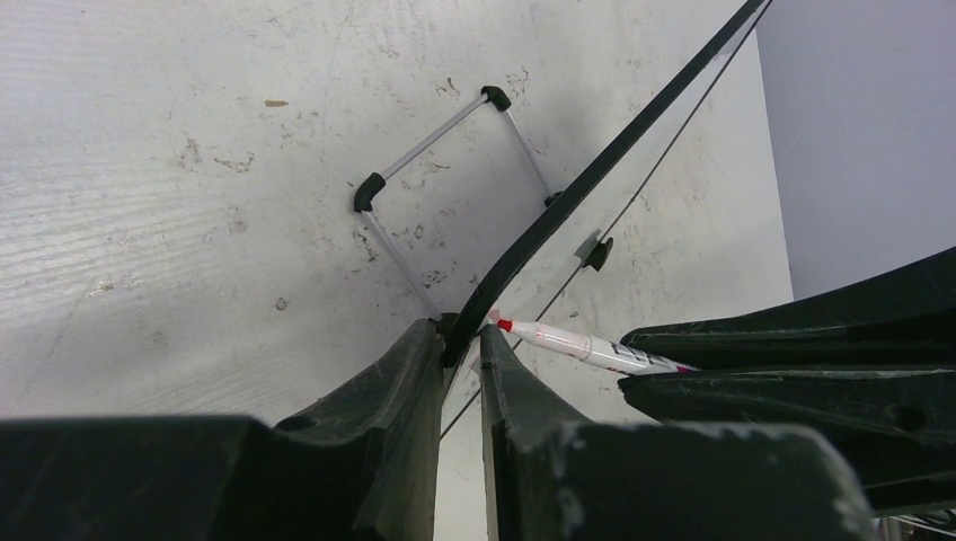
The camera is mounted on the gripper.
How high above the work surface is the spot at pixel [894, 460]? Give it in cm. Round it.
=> 23
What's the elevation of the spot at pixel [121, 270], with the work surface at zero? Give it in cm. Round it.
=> 0
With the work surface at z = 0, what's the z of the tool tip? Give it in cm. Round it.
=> 15
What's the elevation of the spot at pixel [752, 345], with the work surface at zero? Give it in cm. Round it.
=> 20
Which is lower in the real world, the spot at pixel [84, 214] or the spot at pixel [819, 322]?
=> spot at pixel [84, 214]
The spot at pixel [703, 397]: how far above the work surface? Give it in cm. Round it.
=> 19
